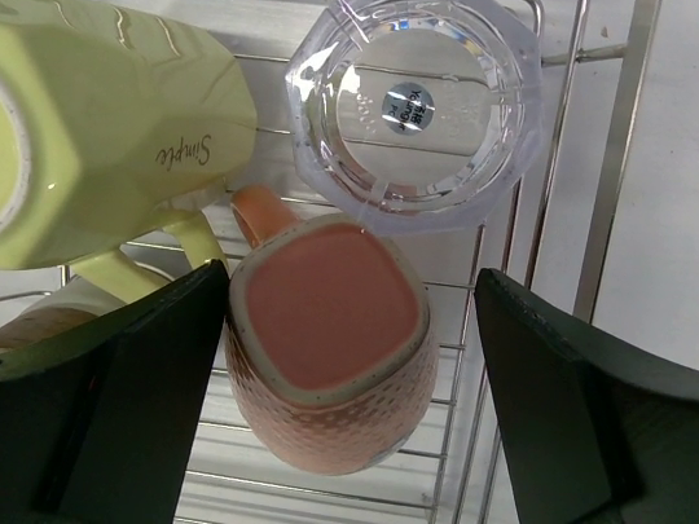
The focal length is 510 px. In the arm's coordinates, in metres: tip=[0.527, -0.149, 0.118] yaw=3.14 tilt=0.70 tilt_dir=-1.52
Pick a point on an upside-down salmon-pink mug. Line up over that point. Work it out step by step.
Upside-down salmon-pink mug: pixel (328, 343)
Where the gripper would land: (350, 277)
Error right in the picture ≈ -0.004 m
Error up in the picture ≈ -0.012 m
Picture right, in the arm's axes = (cos(yaw), sin(yaw)) = (cos(3.14), sin(3.14)) = (-1.000, 0.002)
Picture up, in the arm's axes = (-sin(yaw), cos(yaw)) = (-0.002, -1.000)
Move = error right × picture right + error up × picture up = -0.004 × (-1.000, 0.002) + (-0.012) × (-0.002, -1.000) = (0.004, 0.012) m
Goal = tip + move = (0.527, -0.149) + (0.004, 0.012) = (0.531, -0.137) m
Distance to move = √(0.004² + 0.012²) = 0.013 m
Lined up already (within 0.02 m)? 0.013 < 0.02, so yes
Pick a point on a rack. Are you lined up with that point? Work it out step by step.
Rack: pixel (625, 98)
Where the gripper would land: (350, 277)
Error right in the picture ≈ 0.071 m
Error up in the picture ≈ 0.051 m
Picture right, in the arm's axes = (cos(yaw), sin(yaw)) = (cos(3.14), sin(3.14)) = (-1.000, 0.002)
Picture up, in the arm's axes = (-sin(yaw), cos(yaw)) = (-0.002, -1.000)
Move = error right × picture right + error up × picture up = 0.071 × (-1.000, 0.002) + 0.051 × (-0.002, -1.000) = (-0.071, -0.051) m
Goal = tip + move = (0.527, -0.149) + (-0.071, -0.051) = (0.456, -0.200) m
Distance to move = √((-0.071)² + (-0.051)²) = 0.087 m
Lined up (within 0.02 m)? 0.087 ≥ 0.02, so no
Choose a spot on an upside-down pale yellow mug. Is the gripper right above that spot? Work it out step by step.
Upside-down pale yellow mug: pixel (87, 122)
Where the gripper would land: (350, 277)
Error right in the picture ≈ -0.058 m
Error up in the picture ≈ 0.044 m
Picture right, in the arm's axes = (cos(yaw), sin(yaw)) = (cos(3.14), sin(3.14)) = (-1.000, 0.002)
Picture up, in the arm's axes = (-sin(yaw), cos(yaw)) = (-0.002, -1.000)
Move = error right × picture right + error up × picture up = -0.058 × (-1.000, 0.002) + 0.044 × (-0.002, -1.000) = (0.058, -0.044) m
Goal = tip + move = (0.527, -0.149) + (0.058, -0.044) = (0.585, -0.193) m
Distance to move = √(0.058² + (-0.044)²) = 0.073 m
Lined up (within 0.02 m)? 0.073 ≥ 0.02, so no
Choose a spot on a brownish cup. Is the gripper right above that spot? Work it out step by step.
Brownish cup: pixel (18, 327)
Where the gripper would land: (350, 277)
Error right in the picture ≈ -0.115 m
Error up in the picture ≈ -0.025 m
Picture right, in the arm's axes = (cos(yaw), sin(yaw)) = (cos(3.14), sin(3.14)) = (-1.000, 0.002)
Picture up, in the arm's axes = (-sin(yaw), cos(yaw)) = (-0.002, -1.000)
Move = error right × picture right + error up × picture up = -0.115 × (-1.000, 0.002) + (-0.025) × (-0.002, -1.000) = (0.115, 0.025) m
Goal = tip + move = (0.527, -0.149) + (0.115, 0.025) = (0.642, -0.124) m
Distance to move = √(0.115² + 0.025²) = 0.118 m
Lined up (within 0.02 m)? 0.118 ≥ 0.02, so no
